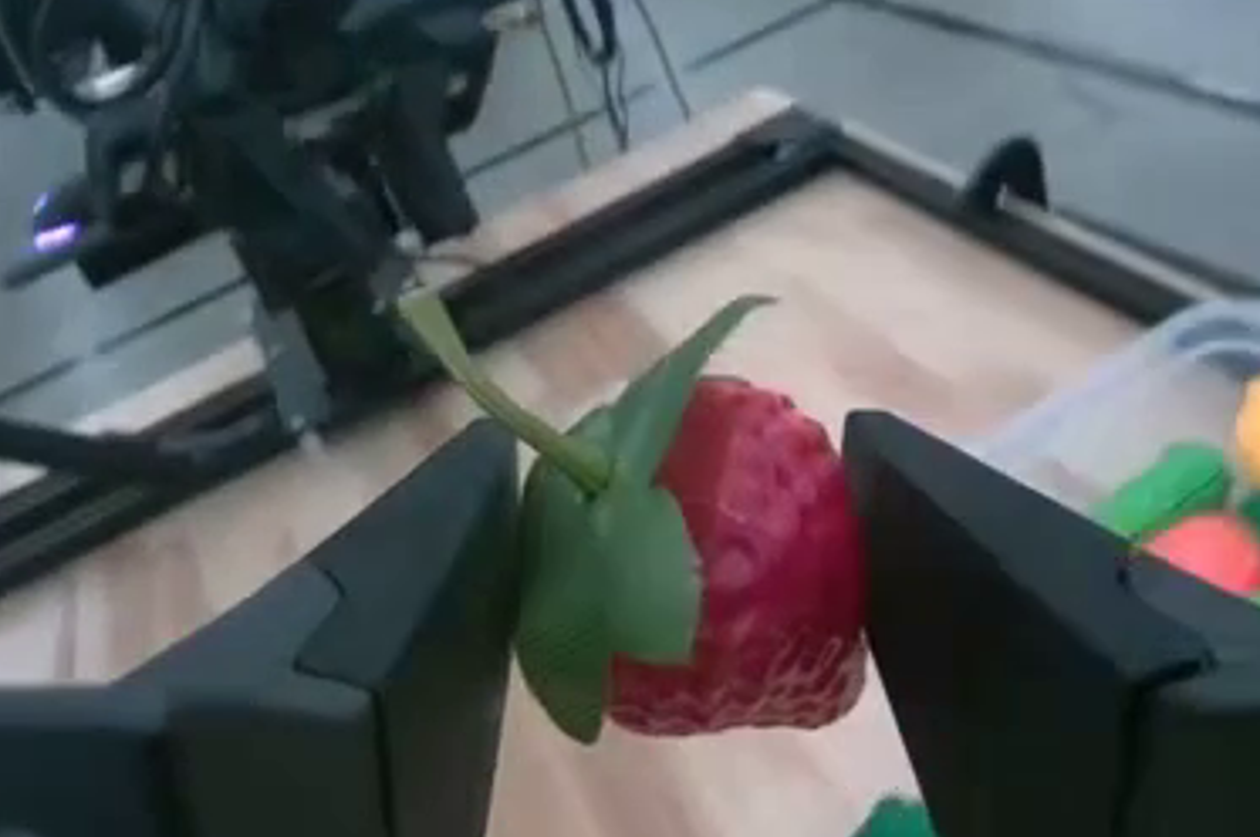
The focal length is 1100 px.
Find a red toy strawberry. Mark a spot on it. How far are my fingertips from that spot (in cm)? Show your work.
Where the fingertips would meet: pixel (686, 455), depth ≈ 10.9 cm
Red toy strawberry: pixel (690, 528), depth ≈ 9.2 cm
Forward = object depth - fingertip depth = 9.2 - 10.9 = -1.7 cm
Right of the fingertips ≈ -0.1 cm
Down from the fingertips ≈ 0.3 cm
Straight-line distance = √(forward² + right² + down²) = √((-1.7)² + (-0.1)² + 0.3²) = 1.7 cm
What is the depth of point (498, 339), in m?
0.755
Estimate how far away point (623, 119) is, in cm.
309.7
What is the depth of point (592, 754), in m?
0.459
